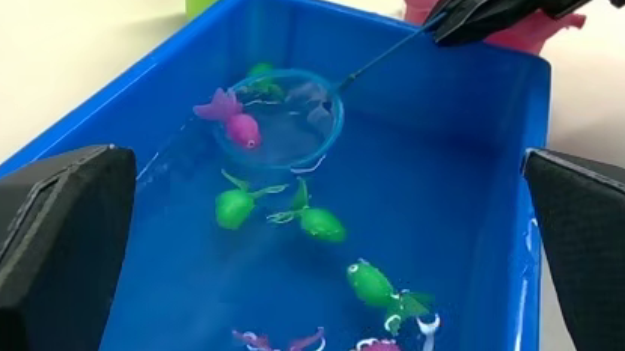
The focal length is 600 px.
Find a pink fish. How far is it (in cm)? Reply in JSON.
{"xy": [226, 110], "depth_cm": 33.1}
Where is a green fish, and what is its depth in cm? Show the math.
Pixel: (372, 288)
Edge pixels: (348, 280), (415, 317)
Span in pixels = √((415 − 348)² + (317 − 280)²) = 77 px
True span ≈ 3.3 cm
Depth = focal length × true span ÷ span in pixels = 600 × 3.3 ÷ 77 = 25.7 cm
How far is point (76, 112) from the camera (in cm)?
24.7
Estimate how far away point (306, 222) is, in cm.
28.3
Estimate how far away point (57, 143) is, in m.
0.231
